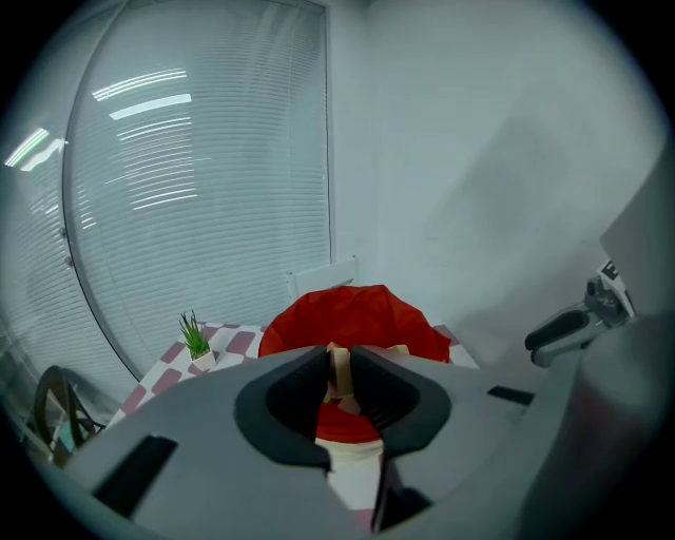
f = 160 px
Input: If you measured from the camera, would the container near (x=364, y=316) or the spot at (x=381, y=143) be closer?
Output: the container near (x=364, y=316)
Input: camera to the spot at (x=424, y=201) distance pls
Output: 58.0 centimeters
Input: Give the 3D distance separating the spot at (x=424, y=201) and the container near (x=364, y=316).
Output: 58.9 centimeters
